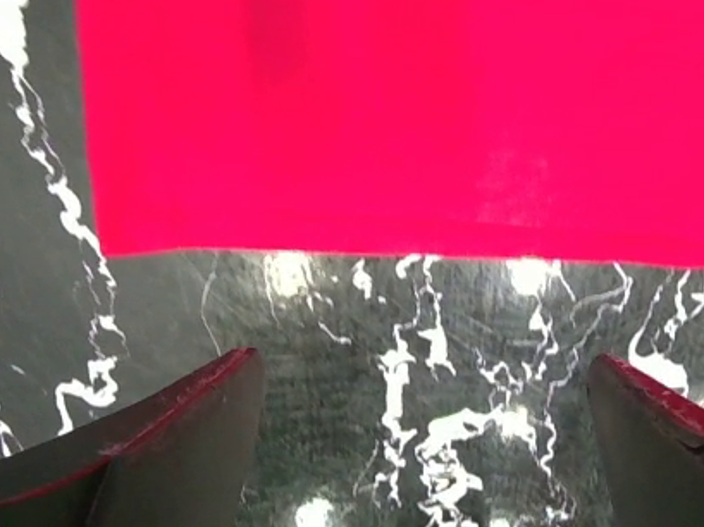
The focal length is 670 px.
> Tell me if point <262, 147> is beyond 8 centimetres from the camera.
yes
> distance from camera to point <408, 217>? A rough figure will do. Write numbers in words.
twenty-one centimetres
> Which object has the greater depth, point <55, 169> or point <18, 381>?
point <18, 381>
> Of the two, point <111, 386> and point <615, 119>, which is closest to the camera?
point <615, 119>
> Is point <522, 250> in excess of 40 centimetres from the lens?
no
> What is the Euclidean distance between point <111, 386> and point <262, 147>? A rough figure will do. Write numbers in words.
eleven centimetres
